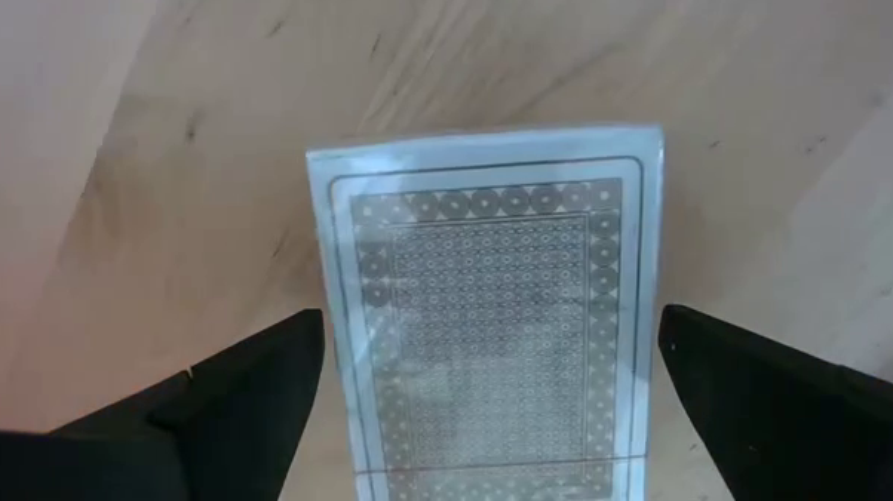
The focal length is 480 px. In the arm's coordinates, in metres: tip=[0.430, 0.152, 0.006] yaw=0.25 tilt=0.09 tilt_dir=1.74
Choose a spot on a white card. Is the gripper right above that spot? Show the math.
White card: pixel (484, 309)
Spot straight below the gripper: (488, 322)
Gap right in the picture ≈ -0.002 m
Gap up in the picture ≈ 0.009 m
Picture right, in the arm's axes = (cos(yaw), sin(yaw)) = (cos(0.25), sin(0.25)) = (0.969, 0.247)
Picture up, in the arm's axes = (-sin(yaw), cos(yaw)) = (-0.247, 0.969)
Move = gap right × picture right + gap up × picture up = -0.002 × (0.969, 0.247) + 0.009 × (-0.247, 0.969) = (-0.004, 0.008) m
Goal = tip + move = (0.430, 0.152) + (-0.004, 0.008) = (0.426, 0.160) m
Distance to move = √((-0.004)² + 0.008²) = 0.009 m
Lined up (within 0.02 m)? 0.009 < 0.02, so yes
